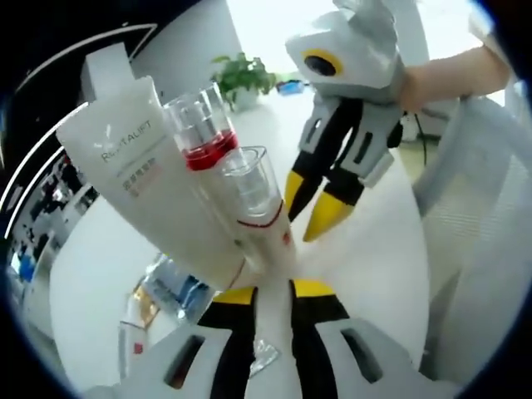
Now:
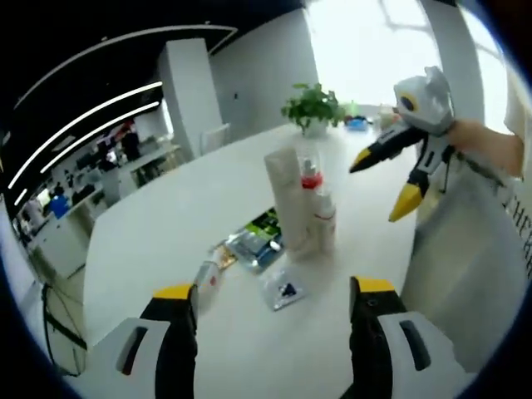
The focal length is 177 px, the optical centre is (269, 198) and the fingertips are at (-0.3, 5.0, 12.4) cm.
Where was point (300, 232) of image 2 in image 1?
[224, 251]
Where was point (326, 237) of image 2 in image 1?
[276, 253]
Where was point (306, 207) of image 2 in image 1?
[214, 209]
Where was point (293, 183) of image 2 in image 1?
[155, 166]
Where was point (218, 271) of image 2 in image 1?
[141, 331]
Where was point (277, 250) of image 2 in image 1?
[206, 285]
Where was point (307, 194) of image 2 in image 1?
[204, 183]
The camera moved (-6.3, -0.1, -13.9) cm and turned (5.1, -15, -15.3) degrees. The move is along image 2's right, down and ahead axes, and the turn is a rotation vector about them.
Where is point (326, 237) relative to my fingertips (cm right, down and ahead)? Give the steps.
In image 1: (276, 253)
Lens distortion: small
Without the rotation = (276, 253) rotated by (-5.1, 15, 15.3) degrees = (306, 279)
Parallax in y = 279 - 237 = 42 px
Pixels from centre = 279 - 198 = 81 px
Depth = (focal length · move down - pixels from centre · move ahead) / parallax = (177 · (-0.1) - 81 · (-13.9)) / 42 = (-17.7 - (-1125.9)) / 42 = 1108.2 / 42 = 26.4 cm
Right of the camera ≈ 8.9 cm
Down from the camera ≈ 6.0 cm
From the fingertips = (right, down, depth) - fingertips = (8.9, 6.0, 26.4) - (-0.3, 5.0, 12.4) = (9.2, 1.0, 14.0) cm
Between the fingers? no
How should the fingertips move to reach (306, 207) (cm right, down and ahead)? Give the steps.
In image 1: (214, 209)
Lens distortion: small
Without the rotation = (214, 209) rotated by (-5.1, 15, 15.3) degrees = (258, 216)
Parallax in x = 258 - 306 = -48 px
Pixels from centre = 258 - 269 = -11 px
Depth = (focal length · move right - pixels from centre · move ahead) / parallax = (177 · (-6.3) - (-11) · (-13.9)) / (-48) = (-1115.1 - 152.9) / (-48) = -1268 / (-48) = 26.4 cm
Right of the camera = (x - centre x) · depth / focal length = (306 - 269) · 26.4 / 177 = 5.5 cm
Down from the camera = (y - centre y) · depth / focal length = (207 - 198) · 26.4 / 177 = 1.3 cm
From the fingertips = (right, down, depth) - fingertips = (5.5, 1.3, 26.4) - (-0.3, 5.0, 12.4) = (5.8, -3.7, 14.0) cm
Between the fingers? no
